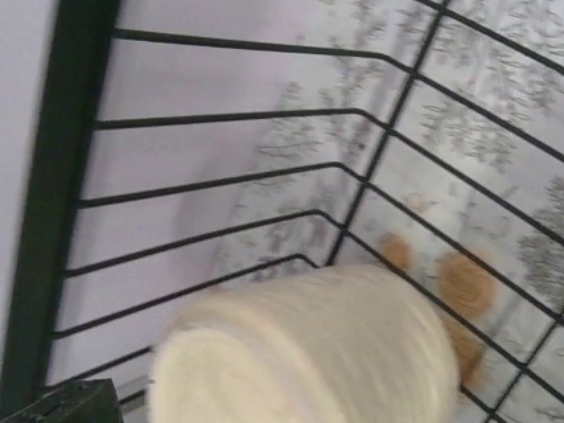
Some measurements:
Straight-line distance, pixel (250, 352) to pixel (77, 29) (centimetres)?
10.5 cm.

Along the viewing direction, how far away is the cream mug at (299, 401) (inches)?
6.9 in.

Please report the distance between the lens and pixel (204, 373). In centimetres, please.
20.5 cm.

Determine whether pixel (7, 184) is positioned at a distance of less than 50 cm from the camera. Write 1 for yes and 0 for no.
1

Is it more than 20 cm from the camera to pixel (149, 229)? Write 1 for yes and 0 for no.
1

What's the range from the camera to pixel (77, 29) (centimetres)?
14.5 cm.

